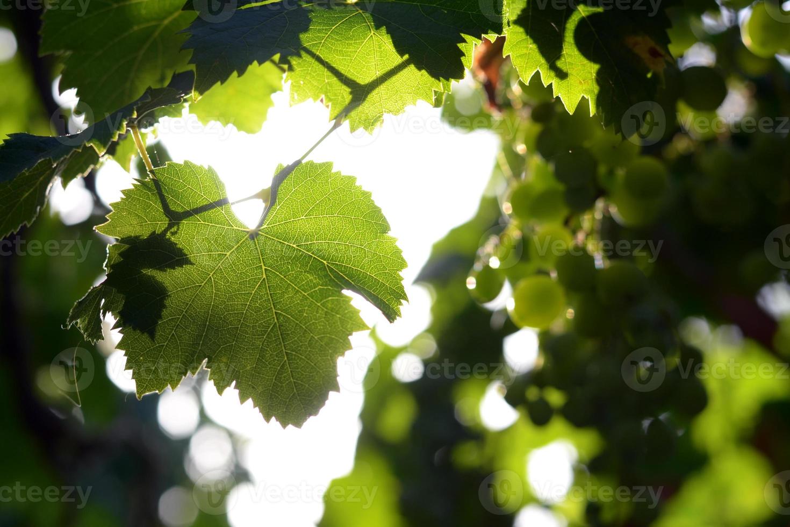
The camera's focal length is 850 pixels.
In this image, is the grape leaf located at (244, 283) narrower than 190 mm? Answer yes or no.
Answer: yes
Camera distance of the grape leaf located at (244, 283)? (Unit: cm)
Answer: 29.5 cm
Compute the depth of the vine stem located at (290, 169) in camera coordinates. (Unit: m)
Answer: 0.286 m
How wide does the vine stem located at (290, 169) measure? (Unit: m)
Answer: 0.003 m
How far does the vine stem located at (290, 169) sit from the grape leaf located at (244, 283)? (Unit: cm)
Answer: 4.3 cm
